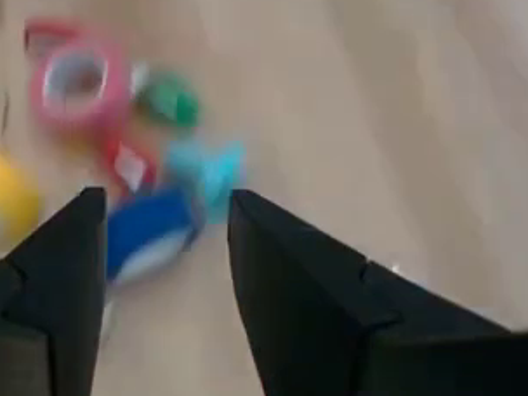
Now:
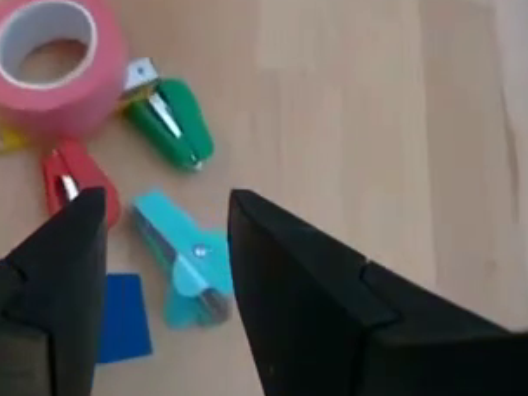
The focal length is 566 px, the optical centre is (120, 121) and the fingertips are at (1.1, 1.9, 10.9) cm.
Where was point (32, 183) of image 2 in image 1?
[95, 170]
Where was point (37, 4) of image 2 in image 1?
[62, 57]
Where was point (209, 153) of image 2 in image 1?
[197, 117]
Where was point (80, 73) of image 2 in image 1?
[103, 92]
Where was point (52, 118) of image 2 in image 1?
[96, 126]
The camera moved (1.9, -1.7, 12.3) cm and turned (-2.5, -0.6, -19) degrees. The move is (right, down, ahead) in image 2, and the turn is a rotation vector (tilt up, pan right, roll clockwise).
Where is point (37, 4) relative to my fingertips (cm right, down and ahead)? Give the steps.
In image 1: (62, 57)
Lens distortion: small
With the camera's turn undone = (62, 57) rotated by (2.5, 0.6, 19) degrees = (96, 18)
Shift in x = 96 - 37 = 59 px
Pixels from centre = 96 - 120 = -24 px
Depth = (focal length · move right - pixels from centre · move ahead) / shift = (566 · 1.9 - (-24) · 12.3) / 59 = (1075.4 - (-295.2)) / 59 = 1370.6 / 59 = 23.2 cm
Right of the camera = (x - centre x) · depth / focal length = (37 - 120) · 23.2 / 566 = -3.4 cm
Down from the camera = (y - centre y) · depth / focal length = (4 - 121) · 23.2 / 566 = -4.8 cm
Offset = (right, down, depth) - fingertips = (-3.4, -4.8, 23.2) - (1.1, 1.9, 10.9) = (-4.5, -6.7, 12.3) cm
Between the fingers? no
